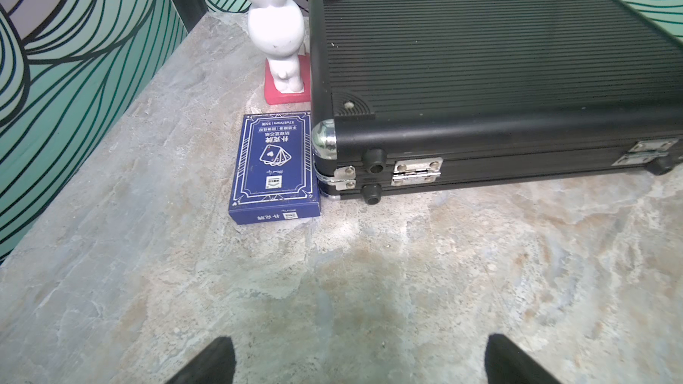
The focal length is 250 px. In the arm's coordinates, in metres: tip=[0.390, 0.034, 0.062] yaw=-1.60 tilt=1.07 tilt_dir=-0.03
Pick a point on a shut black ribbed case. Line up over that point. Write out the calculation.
Shut black ribbed case: pixel (510, 66)
Where the gripper would land: (358, 358)
Offset right in the image ≈ 0.109 m
Offset up in the image ≈ 0.164 m
Image right, in the arm's axes = (cos(yaw), sin(yaw)) = (cos(-1.60), sin(-1.60)) = (-0.029, -1.000)
Image up, in the arm's axes = (-sin(yaw), cos(yaw)) = (1.000, -0.029)
Move = offset right · image right + offset up · image up = 0.109 · (-0.029, -1.000) + 0.164 · (1.000, -0.029) = (0.161, -0.114) m
Target = tip + move = (0.390, 0.034) + (0.161, -0.114) = (0.551, -0.080) m
Length of the move = √(0.161² + (-0.114)²) = 0.197 m
Lined up before moving (within 0.02 m)? 0.197 ≥ 0.02, so no
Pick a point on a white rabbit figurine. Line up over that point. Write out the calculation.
White rabbit figurine: pixel (278, 33)
Where the gripper would land: (358, 358)
Offset right in the image ≈ -0.061 m
Offset up in the image ≈ 0.197 m
Image right, in the arm's axes = (cos(yaw), sin(yaw)) = (cos(-1.60), sin(-1.60)) = (-0.029, -1.000)
Image up, in the arm's axes = (-sin(yaw), cos(yaw)) = (1.000, -0.029)
Move = offset right · image right + offset up · image up = -0.061 · (-0.029, -1.000) + 0.197 · (1.000, -0.029) = (0.199, 0.055) m
Target = tip + move = (0.390, 0.034) + (0.199, 0.055) = (0.589, 0.089) m
Length of the move = √(0.199² + 0.055²) = 0.206 m
Lined up before moving (within 0.02 m)? 0.206 ≥ 0.02, so no
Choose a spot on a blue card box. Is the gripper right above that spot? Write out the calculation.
Blue card box: pixel (273, 167)
Where the gripper would land: (358, 358)
Offset right in the image ≈ -0.064 m
Offset up in the image ≈ 0.117 m
Image right, in the arm's axes = (cos(yaw), sin(yaw)) = (cos(-1.60), sin(-1.60)) = (-0.029, -1.000)
Image up, in the arm's axes = (-sin(yaw), cos(yaw)) = (1.000, -0.029)
Move = offset right · image right + offset up · image up = -0.064 · (-0.029, -1.000) + 0.117 · (1.000, -0.029) = (0.119, 0.061) m
Target = tip + move = (0.390, 0.034) + (0.119, 0.061) = (0.509, 0.095) m
Length of the move = √(0.119² + 0.061²) = 0.134 m
Lined up (within 0.02 m)? 0.134 ≥ 0.02, so no
